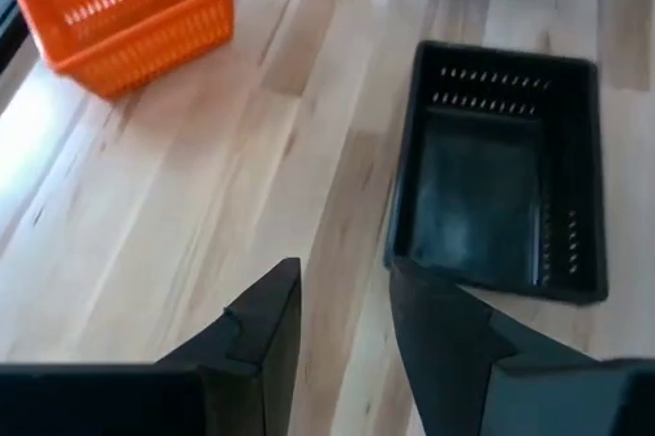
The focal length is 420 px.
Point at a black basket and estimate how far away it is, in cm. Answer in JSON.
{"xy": [498, 220], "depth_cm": 29.5}
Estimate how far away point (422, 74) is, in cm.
28.2
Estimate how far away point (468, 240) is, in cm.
29.1
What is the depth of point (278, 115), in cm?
34.4
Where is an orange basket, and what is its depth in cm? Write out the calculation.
Location: (142, 30)
Endpoints: (34, 33), (232, 33)
Span in pixels = 232 - 34 = 198 px
Actual span: about 15.0 cm
Distance from the camera = focal length * actual span / span in pixels = 420 * 15.0 / 198 = 31.8 cm
